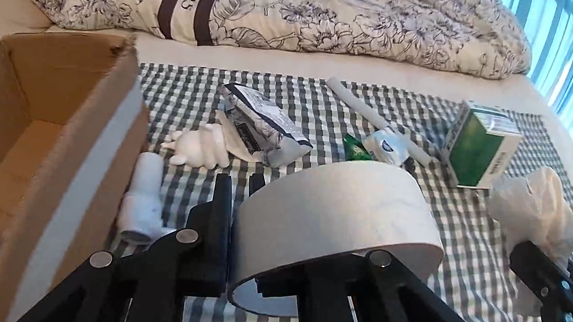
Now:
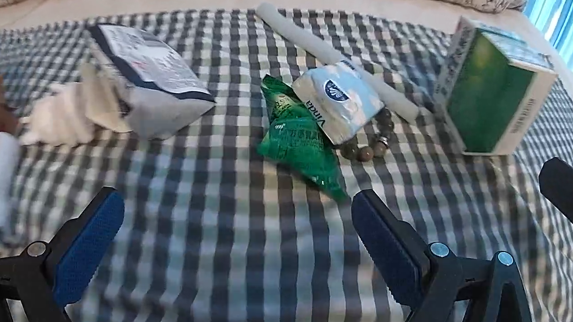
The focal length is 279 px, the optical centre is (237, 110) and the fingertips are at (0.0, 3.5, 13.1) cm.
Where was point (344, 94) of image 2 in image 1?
[391, 148]
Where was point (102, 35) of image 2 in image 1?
[240, 93]
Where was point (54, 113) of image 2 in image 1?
[203, 145]
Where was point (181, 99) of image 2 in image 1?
[300, 145]
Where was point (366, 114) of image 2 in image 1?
[401, 160]
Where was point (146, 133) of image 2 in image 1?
[275, 164]
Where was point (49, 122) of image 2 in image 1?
[198, 150]
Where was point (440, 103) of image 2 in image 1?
[445, 155]
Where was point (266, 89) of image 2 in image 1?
[346, 141]
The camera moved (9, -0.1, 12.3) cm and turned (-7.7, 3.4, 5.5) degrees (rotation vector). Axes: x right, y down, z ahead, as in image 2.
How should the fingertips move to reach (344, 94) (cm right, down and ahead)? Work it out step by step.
Same point in image 1: (391, 148)
Lens distortion: too large to triangulate
Estimated depth ≈ 16.7 cm
Right of the camera ≈ 6.8 cm
Down from the camera ≈ -1.1 cm
From the fingertips = (right, down, depth) - fingertips = (6.8, -1.1, 16.7) - (0.0, 3.5, 13.1) = (6.8, -4.6, 3.6) cm
Between the fingers? no
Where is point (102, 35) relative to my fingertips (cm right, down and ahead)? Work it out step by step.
Same point in image 1: (240, 93)
Lens distortion: too large to triangulate
Estimated depth ≈ 20.2 cm
Right of the camera ≈ -11.0 cm
Down from the camera ≈ -6.2 cm
From the fingertips = (right, down, depth) - fingertips = (-11.0, -6.2, 20.2) - (0.0, 3.5, 13.1) = (-11.0, -9.7, 7.1) cm
Between the fingers? no
